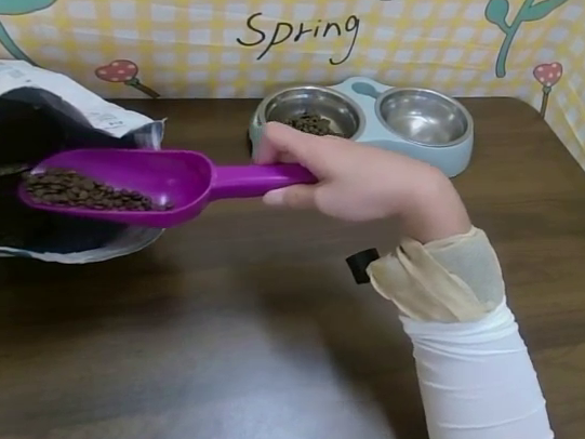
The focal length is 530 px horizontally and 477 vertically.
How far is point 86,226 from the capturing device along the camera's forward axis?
0.490 metres

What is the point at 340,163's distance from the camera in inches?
14.47

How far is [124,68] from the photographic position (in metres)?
0.643

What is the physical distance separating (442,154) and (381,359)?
10.54 inches

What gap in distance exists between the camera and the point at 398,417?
480 mm

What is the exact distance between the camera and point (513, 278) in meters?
0.581

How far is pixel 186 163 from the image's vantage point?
17.65 inches

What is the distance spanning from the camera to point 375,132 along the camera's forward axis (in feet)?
2.070

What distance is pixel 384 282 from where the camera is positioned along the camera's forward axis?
39.2 centimetres

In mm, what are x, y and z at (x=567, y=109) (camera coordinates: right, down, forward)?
(405, -179, 730)

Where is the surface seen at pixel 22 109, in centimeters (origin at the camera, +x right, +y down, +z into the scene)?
(-27.4, -12.5, 55.3)

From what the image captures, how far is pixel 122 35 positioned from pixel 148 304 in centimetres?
32.5

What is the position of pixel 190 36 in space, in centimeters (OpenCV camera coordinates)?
(-11.7, -23.3, 59.8)

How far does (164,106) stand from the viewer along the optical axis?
0.729 metres

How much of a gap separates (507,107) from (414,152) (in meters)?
0.319

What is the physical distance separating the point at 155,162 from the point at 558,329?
0.441 m
